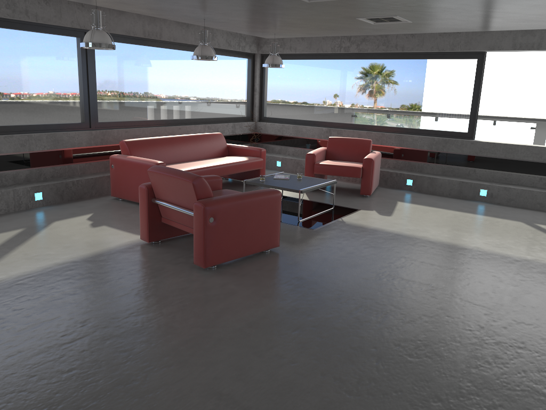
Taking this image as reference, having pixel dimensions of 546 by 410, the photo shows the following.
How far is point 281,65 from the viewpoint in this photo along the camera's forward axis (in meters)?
8.26

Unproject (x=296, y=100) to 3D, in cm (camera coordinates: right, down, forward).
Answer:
(52, -229, 1033)

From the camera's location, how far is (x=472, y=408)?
2.65 metres

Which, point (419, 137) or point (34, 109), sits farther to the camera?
point (419, 137)

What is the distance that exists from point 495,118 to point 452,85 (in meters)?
2.17

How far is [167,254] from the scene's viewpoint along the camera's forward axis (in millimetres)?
4870

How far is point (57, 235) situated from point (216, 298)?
250 centimetres

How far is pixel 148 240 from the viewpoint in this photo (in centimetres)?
509

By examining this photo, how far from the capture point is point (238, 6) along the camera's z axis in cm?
565

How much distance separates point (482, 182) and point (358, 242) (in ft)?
12.2

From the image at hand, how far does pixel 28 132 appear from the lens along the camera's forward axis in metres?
6.63

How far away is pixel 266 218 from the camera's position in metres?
4.88

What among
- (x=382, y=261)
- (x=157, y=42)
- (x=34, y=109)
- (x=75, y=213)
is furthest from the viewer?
(x=157, y=42)

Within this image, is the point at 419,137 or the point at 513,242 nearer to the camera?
the point at 513,242

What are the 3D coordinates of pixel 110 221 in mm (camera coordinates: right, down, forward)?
(-2055, 206, 5986)

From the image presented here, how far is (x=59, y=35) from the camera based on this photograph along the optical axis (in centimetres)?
685

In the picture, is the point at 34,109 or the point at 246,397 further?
the point at 34,109

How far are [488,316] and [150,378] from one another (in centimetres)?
263

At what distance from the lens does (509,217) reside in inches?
275

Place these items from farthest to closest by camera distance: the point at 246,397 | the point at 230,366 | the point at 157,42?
the point at 157,42, the point at 230,366, the point at 246,397

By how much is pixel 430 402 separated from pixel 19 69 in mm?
6484

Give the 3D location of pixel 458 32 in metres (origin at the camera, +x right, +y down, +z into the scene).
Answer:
(3.17, -2.94, 8.08)

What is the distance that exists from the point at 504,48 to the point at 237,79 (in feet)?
17.1
